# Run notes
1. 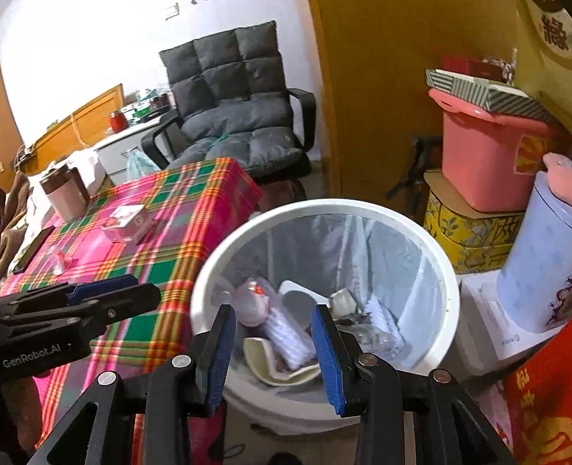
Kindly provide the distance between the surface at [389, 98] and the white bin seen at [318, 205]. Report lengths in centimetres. 28.5 centimeters
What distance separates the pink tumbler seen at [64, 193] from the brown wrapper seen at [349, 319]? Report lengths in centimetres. 49.0 centimeters
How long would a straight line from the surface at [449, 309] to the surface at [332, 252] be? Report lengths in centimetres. 14.3 centimeters
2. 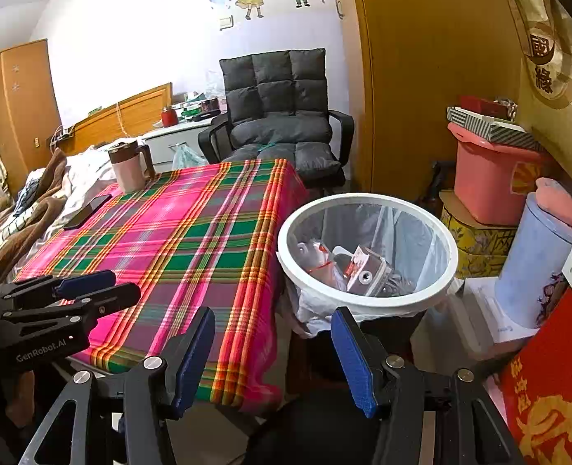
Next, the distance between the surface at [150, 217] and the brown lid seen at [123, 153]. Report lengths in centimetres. 18.6 centimeters
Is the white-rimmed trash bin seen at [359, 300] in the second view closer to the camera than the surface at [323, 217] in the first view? Yep
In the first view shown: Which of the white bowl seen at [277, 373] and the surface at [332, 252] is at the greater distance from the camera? The surface at [332, 252]
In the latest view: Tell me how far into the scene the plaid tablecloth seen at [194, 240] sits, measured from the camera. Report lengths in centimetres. 28.1 centimeters
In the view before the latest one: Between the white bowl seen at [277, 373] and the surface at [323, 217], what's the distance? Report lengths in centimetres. 15.1 centimeters
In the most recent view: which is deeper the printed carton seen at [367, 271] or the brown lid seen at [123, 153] The brown lid
